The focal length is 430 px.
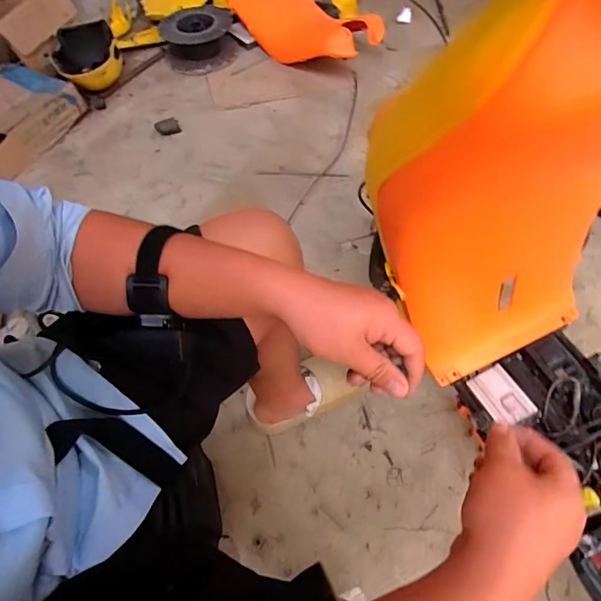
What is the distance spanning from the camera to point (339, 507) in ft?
2.853

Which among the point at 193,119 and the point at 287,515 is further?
the point at 193,119

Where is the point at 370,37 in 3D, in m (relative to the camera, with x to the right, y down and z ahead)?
(0.236, -0.882, 1.450)

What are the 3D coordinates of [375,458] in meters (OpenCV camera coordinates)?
(0.157, 0.331, 0.904)

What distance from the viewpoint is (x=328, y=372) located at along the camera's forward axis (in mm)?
909

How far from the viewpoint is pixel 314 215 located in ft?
4.068

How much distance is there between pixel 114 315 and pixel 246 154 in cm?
106.7

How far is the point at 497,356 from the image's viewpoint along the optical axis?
75.8 centimetres

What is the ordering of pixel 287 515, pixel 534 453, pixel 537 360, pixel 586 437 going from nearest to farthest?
pixel 534 453, pixel 586 437, pixel 537 360, pixel 287 515

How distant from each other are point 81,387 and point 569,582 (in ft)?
2.961

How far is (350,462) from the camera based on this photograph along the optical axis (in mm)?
902

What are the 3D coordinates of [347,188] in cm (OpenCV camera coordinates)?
(14.1, -33.7, 129.9)

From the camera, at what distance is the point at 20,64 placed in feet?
4.643

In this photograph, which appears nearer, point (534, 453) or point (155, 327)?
point (534, 453)

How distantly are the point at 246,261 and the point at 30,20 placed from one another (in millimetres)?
1568

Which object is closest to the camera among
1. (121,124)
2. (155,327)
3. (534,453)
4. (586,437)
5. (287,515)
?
(534,453)

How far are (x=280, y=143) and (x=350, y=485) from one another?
104.2 centimetres

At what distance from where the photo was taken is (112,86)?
1507 millimetres

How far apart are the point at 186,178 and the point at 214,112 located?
32.2cm

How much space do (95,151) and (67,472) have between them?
4.045 feet

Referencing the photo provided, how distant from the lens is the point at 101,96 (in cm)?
149.6

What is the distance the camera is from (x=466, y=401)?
0.791 m
